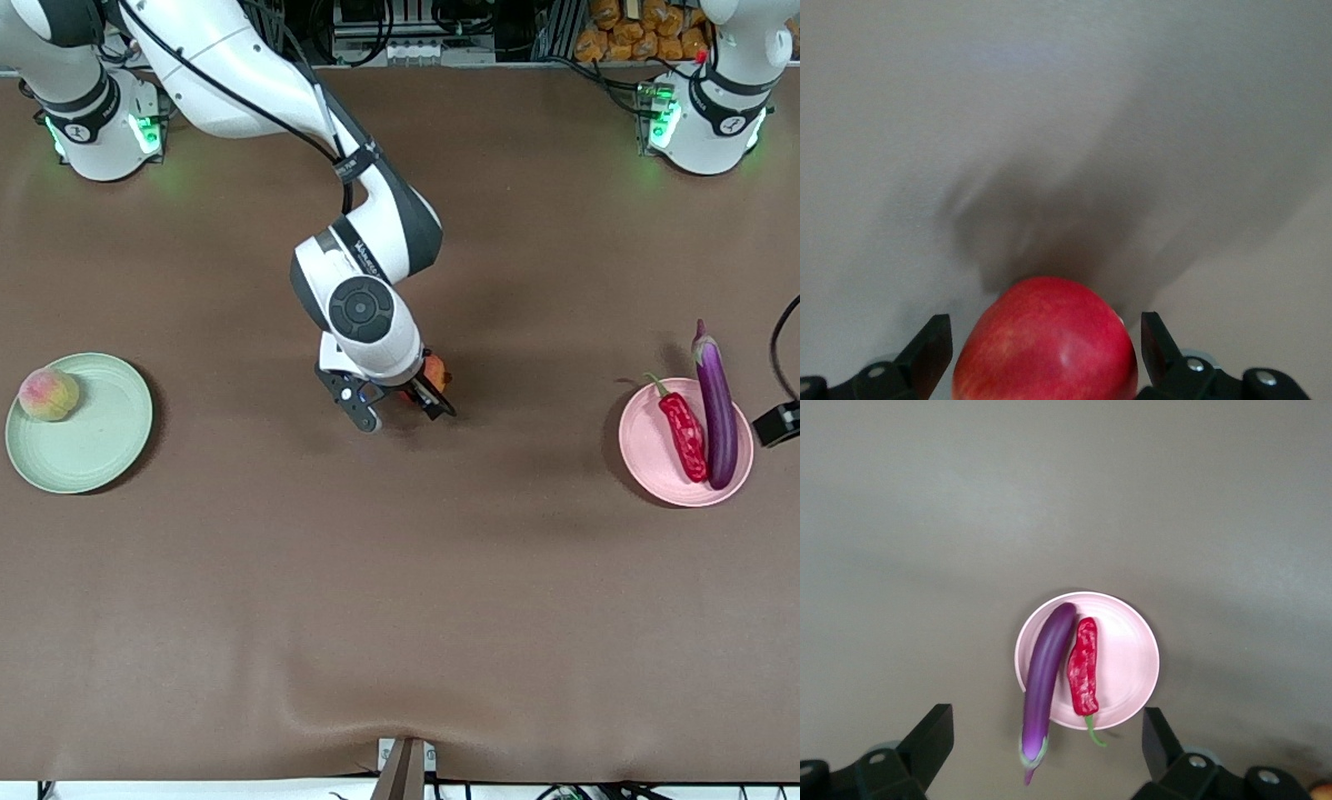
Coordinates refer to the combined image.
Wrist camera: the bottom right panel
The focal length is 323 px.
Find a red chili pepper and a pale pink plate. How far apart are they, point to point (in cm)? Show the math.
Red chili pepper: pixel (1083, 675), depth ≈ 42.8 cm
Pale pink plate: pixel (1129, 651), depth ≈ 45.6 cm
Offset in the image plane ≈ 7.3 cm
Depth offset = 45.6 - 42.8 = 2.8 cm
Distance = √(offset in the image plane² + depth offset²) = √(7.3² + 2.8²) = 7.8 cm
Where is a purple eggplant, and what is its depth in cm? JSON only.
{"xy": [1044, 675], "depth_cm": 41.7}
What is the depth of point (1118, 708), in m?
0.464
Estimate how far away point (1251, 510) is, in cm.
41.4
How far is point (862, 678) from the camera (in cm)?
52.3
